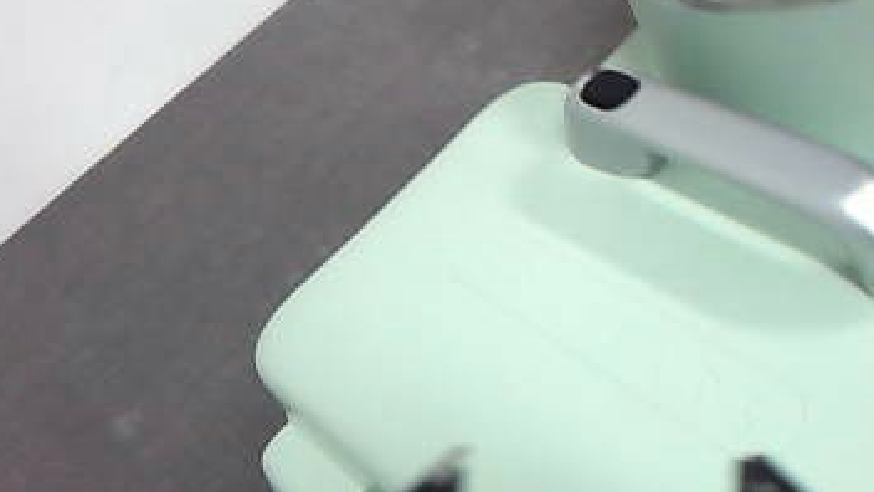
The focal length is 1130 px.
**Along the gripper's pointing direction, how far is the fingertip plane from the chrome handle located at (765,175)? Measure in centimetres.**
20.5 cm along the approach axis.

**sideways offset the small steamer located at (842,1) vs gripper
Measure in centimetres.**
For the small steamer located at (842,1): 7.7 cm right.

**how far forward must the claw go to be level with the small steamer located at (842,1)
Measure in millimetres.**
About 243 mm along the axis.

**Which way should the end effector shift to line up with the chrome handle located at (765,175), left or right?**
From what I can see, right.

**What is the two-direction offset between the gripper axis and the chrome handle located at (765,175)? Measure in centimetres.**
The in-plane displacement from the gripper axis to the chrome handle located at (765,175) amounts to 5.0 cm right and 3.2 cm down.

